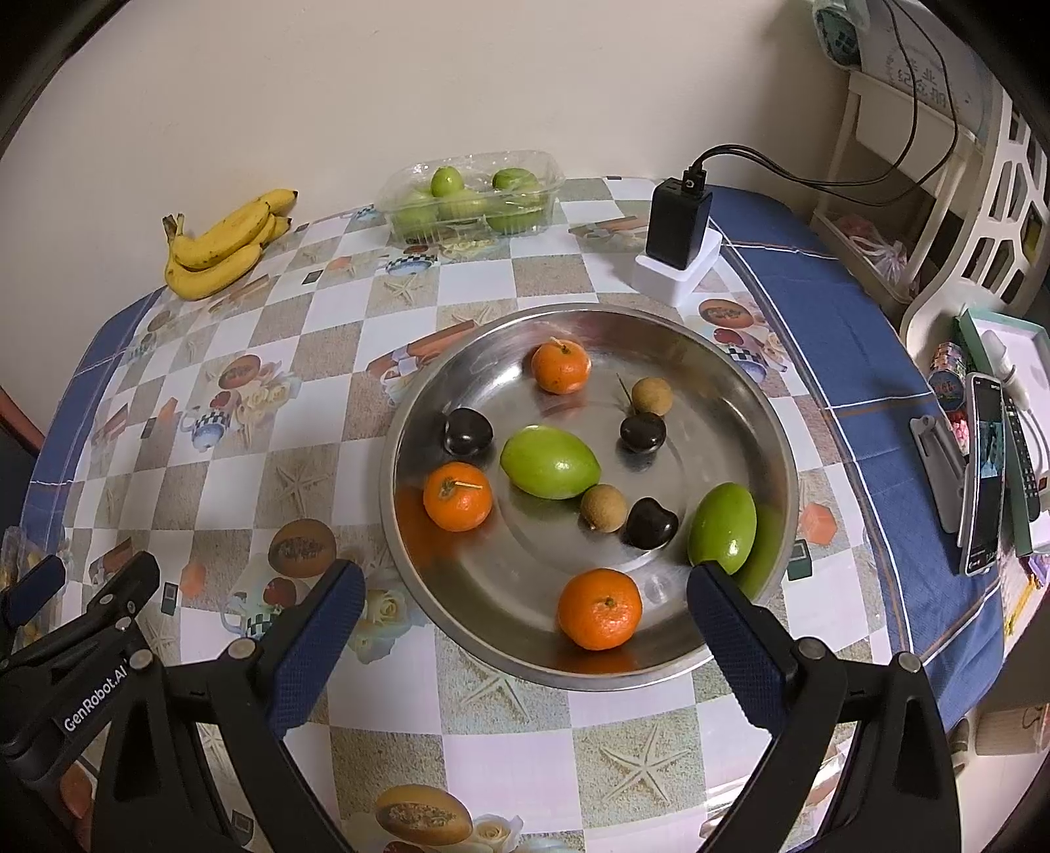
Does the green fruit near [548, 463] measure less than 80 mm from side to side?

Yes

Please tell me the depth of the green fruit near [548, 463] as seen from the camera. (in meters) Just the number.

0.209

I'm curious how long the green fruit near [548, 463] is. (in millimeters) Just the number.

54

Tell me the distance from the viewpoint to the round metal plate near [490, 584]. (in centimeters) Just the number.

20.9

